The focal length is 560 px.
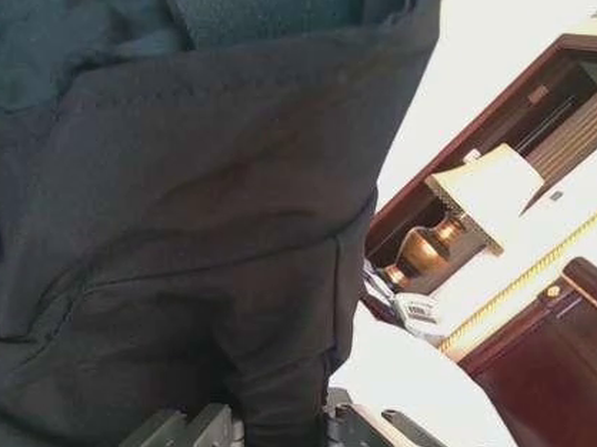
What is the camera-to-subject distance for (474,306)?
2.34m

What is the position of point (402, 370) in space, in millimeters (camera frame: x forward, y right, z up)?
(1466, 270, -387)

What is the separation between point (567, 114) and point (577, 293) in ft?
6.43

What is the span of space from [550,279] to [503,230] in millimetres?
267

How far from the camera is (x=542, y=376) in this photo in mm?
1765

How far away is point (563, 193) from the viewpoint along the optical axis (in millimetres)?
2420

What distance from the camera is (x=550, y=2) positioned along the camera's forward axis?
3435 millimetres

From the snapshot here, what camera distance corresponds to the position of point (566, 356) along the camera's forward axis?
1.75m

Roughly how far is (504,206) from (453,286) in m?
0.47

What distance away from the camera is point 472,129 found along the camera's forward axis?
3.56 metres

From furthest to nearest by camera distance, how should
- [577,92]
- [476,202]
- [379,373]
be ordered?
1. [577,92]
2. [476,202]
3. [379,373]

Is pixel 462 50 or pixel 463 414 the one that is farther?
pixel 462 50

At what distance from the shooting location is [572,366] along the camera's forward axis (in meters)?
1.70

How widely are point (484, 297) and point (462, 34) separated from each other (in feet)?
5.95

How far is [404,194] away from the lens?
3682 mm

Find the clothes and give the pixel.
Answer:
[157, 210]

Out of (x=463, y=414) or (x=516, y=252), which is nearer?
(x=463, y=414)

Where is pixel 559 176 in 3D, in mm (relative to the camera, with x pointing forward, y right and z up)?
(2519, 1112, 196)
